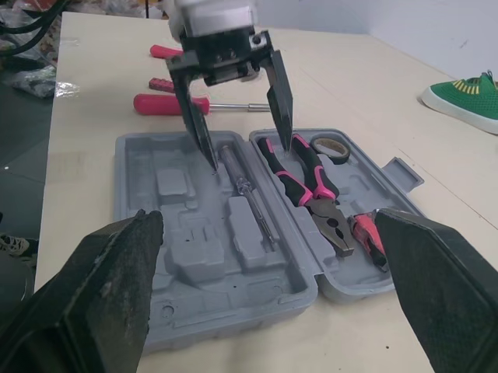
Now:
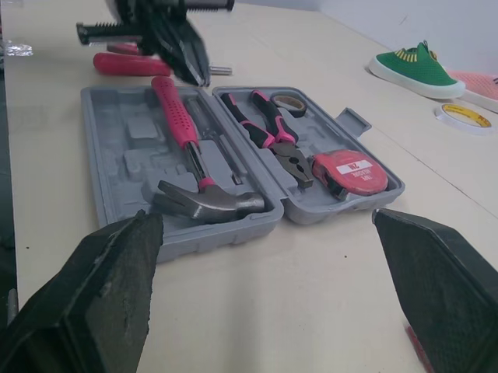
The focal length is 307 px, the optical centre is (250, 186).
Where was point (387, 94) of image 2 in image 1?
[443, 130]
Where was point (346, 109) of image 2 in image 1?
[395, 159]
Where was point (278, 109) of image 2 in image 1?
[319, 156]
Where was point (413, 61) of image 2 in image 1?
[474, 93]
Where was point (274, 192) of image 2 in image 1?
[307, 266]
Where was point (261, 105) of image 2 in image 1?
[300, 151]
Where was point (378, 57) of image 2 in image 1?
[433, 87]
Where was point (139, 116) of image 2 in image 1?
[171, 165]
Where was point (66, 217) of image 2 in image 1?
hidden
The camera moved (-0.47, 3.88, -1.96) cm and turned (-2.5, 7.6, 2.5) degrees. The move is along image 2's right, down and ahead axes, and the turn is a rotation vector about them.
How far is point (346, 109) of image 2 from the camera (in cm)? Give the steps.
In image 1: (395, 159)
Lens distortion: small
Without the rotation = (395, 159) rotated by (2.5, -7.6, -2.5) degrees = (347, 142)
Parallax in y = 142 - 109 = 33 px
Pixels from centre = 142 - 186 = -44 px
Depth = (focal length × move down - pixels from centre × move ahead) / parallax = (307 × 3.88 - (-44) × (-1.96)) / 33 = (1191.16 - 86.24) / 33 = 1104.92 / 33 = 33.5 cm
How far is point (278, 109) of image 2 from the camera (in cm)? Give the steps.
In image 1: (319, 156)
Lens distortion: small
Without the rotation = (319, 156) rotated by (2.5, -7.6, -2.5) degrees = (276, 141)
Parallax in y = 141 - 109 = 32 px
Pixels from centre = 141 - 186 = -45 px
Depth = (focal length × move down - pixels from centre × move ahead) / parallax = (307 × 3.88 - (-45) × (-1.96)) / 32 = (1191.16 - 88.2) / 32 = 1102.96 / 32 = 34.5 cm
